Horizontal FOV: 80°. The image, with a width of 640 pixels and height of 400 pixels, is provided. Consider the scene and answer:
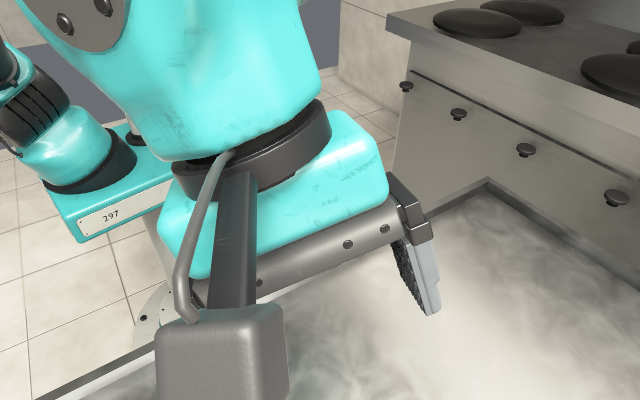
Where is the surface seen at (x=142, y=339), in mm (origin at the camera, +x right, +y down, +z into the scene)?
(-641, 504, 1376)

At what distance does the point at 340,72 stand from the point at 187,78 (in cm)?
318.1

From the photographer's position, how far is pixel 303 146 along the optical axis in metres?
0.14

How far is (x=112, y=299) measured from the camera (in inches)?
61.26

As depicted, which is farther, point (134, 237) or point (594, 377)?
point (134, 237)

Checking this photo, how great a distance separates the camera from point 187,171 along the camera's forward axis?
14.6 centimetres

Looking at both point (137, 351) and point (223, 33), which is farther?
point (137, 351)

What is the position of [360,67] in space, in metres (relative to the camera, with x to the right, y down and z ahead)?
(0.306, -1.002, 2.880)

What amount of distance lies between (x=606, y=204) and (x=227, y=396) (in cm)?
129.4

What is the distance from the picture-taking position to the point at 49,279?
1629 mm

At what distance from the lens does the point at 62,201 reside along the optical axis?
2.512 ft

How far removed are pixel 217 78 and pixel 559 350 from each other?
20.44 inches

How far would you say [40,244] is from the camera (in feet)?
5.84

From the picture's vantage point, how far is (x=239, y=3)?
11.1cm

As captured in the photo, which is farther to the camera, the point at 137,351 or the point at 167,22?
the point at 137,351

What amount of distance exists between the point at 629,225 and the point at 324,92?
2.31 m

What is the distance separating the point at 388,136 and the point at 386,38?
65.7cm

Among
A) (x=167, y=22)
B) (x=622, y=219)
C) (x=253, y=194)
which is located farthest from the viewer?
(x=622, y=219)

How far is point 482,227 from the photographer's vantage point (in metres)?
0.62

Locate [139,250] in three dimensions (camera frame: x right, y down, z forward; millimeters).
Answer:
(-832, 233, 1755)

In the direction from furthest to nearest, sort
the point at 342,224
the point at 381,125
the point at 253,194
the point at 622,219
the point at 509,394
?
the point at 381,125 > the point at 622,219 > the point at 509,394 > the point at 342,224 > the point at 253,194

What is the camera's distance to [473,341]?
1.540ft

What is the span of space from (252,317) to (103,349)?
1614mm
